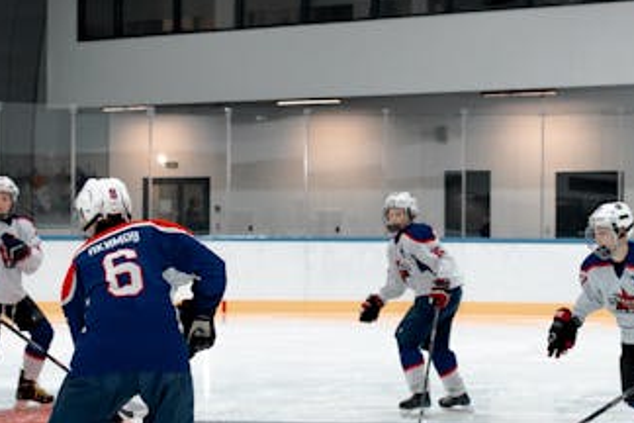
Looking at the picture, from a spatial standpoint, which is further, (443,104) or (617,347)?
(443,104)

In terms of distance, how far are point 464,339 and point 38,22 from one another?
41.6 ft

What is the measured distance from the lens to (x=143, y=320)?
4600mm

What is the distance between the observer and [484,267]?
16.5 metres

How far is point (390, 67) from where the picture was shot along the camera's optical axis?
19962 mm

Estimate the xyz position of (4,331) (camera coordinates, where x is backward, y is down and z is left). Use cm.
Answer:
(-1351, 99, 256)

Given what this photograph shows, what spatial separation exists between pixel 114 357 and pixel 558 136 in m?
13.3

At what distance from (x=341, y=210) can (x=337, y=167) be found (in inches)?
18.5

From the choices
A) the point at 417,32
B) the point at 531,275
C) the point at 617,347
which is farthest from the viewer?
the point at 417,32

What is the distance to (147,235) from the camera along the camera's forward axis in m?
4.66

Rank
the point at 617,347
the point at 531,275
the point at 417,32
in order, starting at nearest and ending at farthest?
the point at 617,347 → the point at 531,275 → the point at 417,32

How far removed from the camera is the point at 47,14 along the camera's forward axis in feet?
75.5

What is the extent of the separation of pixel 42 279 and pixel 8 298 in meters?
7.56

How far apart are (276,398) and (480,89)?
10.6 meters

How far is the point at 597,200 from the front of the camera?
1745 cm

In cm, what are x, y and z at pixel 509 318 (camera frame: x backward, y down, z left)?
(-1611, 104, -188)

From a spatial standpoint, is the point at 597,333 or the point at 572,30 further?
the point at 572,30

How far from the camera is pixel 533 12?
18.9 m

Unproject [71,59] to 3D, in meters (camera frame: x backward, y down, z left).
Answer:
(-22.51, -2.07, 3.35)

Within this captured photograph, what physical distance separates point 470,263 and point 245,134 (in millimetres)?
3123

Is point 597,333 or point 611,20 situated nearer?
point 597,333

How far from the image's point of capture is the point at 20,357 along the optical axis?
11.7 meters

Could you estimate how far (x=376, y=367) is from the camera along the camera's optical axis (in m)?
11.1
